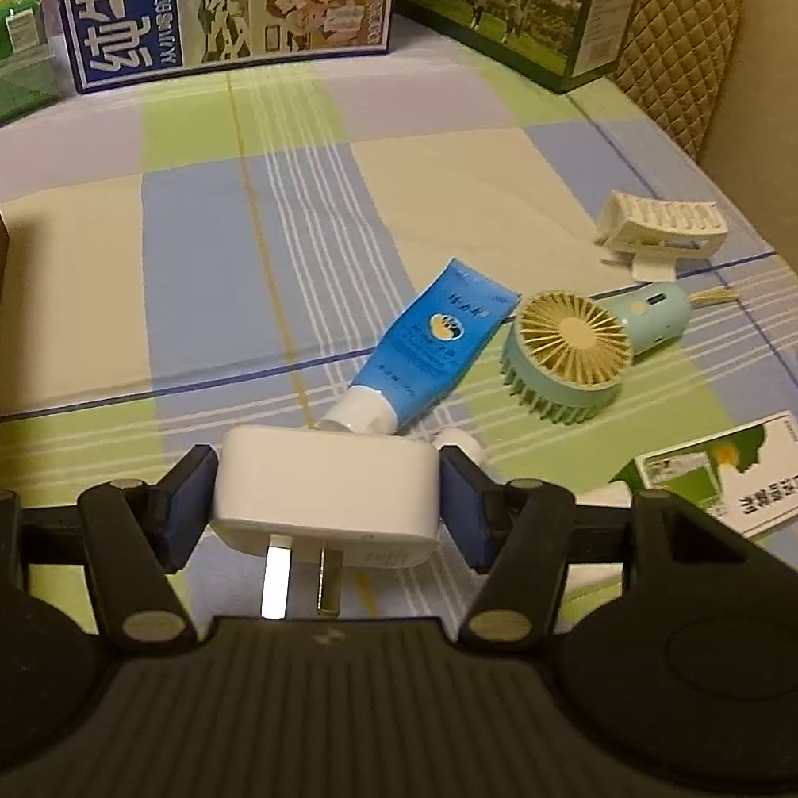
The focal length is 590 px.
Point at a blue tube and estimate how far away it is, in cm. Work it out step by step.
Position in the image: (427, 357)
Edge pixels: (385, 335), (453, 386)
Apparent span = sqrt((453 - 385)^2 + (386 - 335)^2) = 85 px
True span: about 4.1 cm
Distance from the camera = focal length * true span / apparent span = 590 * 4.1 / 85 = 28.5 cm
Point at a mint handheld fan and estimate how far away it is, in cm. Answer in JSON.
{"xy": [569, 357], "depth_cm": 25.8}
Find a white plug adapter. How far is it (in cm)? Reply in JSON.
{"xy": [325, 496], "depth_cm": 12.6}
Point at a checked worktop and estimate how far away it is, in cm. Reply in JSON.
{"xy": [201, 254], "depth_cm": 33.4}
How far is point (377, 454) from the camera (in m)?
0.133
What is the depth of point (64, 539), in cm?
8.9
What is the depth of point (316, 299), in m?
0.317
